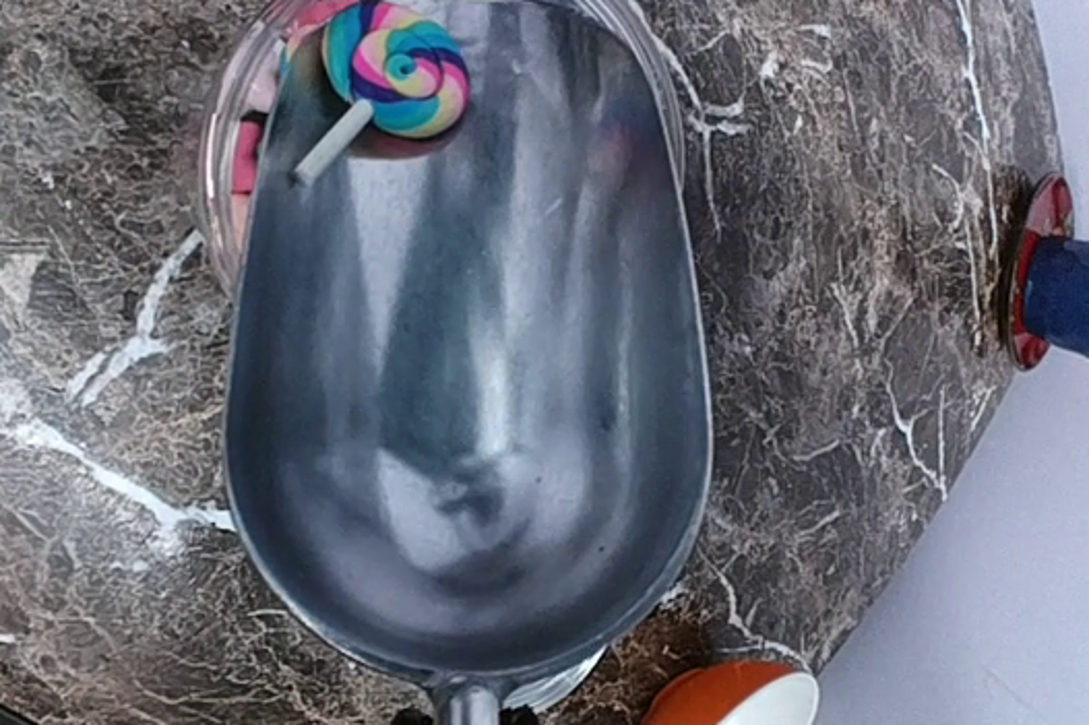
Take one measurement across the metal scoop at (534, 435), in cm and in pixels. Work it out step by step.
Physical size ≈ 5.9 cm
Opposite edges: (226, 435), (709, 435)
Apparent size = 709 - 226 = 483 px
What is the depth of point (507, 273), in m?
0.104
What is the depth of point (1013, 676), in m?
0.390
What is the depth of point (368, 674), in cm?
25.5
